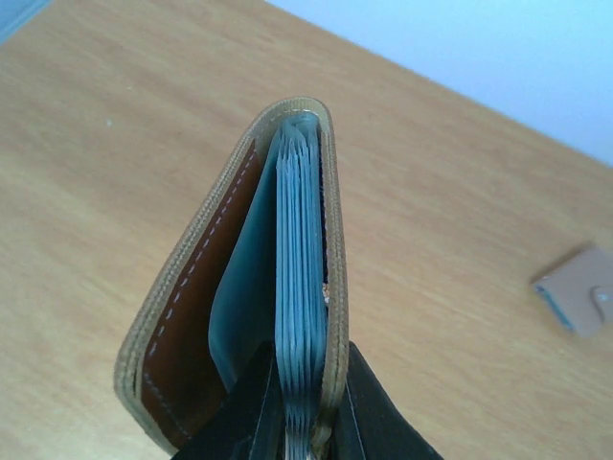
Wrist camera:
Let me know whether point (464, 101) is farther from the camera than 30 cm. True or false? Answer: True.
How far off is point (167, 80) from point (416, 122)? Give it in centimetres. Reply in plain English. Answer: The segment joining point (416, 122) and point (167, 80) has a length of 35.5 cm.
Say whether point (416, 122) is located less than 80 cm from the camera that shot this. True or false? Answer: True.
Checking: how far is point (526, 84) from point (464, 101)? Give it in centimetres. Reply in plain English. Answer: A string stretched from point (526, 84) to point (464, 101) would measure 8.2 cm.
Need the closer of point (167, 80) and point (96, 192) to the camera. Reply in plain English. Answer: Of point (96, 192) and point (167, 80), the one nearer the lens is point (96, 192).
Which is nearer in depth, point (332, 219) or point (526, 84)? Reply in plain English. Answer: The nearer to the camera, of point (332, 219) and point (526, 84), is point (332, 219).
